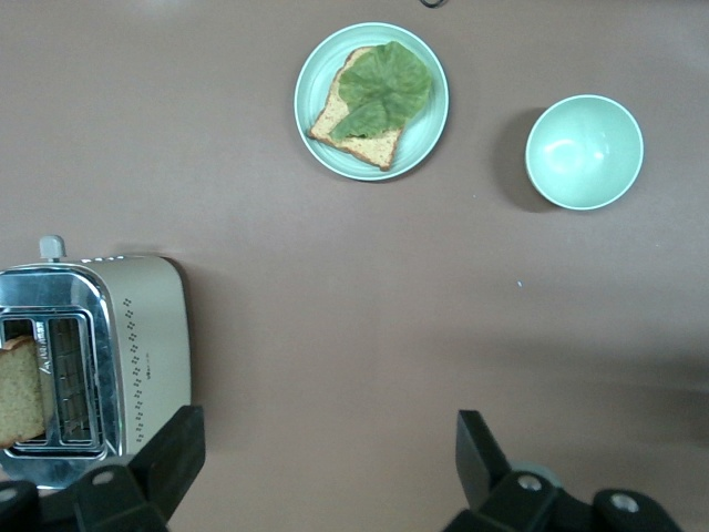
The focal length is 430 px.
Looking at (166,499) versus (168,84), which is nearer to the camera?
(166,499)

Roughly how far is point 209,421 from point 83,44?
0.57m

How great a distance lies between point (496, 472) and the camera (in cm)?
11.4

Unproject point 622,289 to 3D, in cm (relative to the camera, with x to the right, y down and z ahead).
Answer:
(35.2, 2.5, 56.8)

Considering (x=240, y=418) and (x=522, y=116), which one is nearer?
(x=522, y=116)

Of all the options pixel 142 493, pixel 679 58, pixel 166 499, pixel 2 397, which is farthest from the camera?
pixel 679 58

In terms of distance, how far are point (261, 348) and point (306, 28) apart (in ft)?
1.46

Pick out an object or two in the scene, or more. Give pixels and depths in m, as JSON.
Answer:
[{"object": "toaster", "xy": [101, 355], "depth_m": 0.456}]

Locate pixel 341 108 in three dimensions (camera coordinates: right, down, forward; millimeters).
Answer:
(-21, -210, 553)

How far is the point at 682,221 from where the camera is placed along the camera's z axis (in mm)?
554

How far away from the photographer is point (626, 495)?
9.8cm

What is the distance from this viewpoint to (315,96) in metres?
0.56

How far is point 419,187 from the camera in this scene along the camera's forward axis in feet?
1.90

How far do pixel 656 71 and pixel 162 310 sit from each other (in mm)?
699

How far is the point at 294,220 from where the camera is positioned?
59.6 centimetres

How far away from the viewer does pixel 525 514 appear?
3.64 inches

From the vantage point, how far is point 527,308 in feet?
1.91

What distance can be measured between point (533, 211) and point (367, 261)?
0.759ft
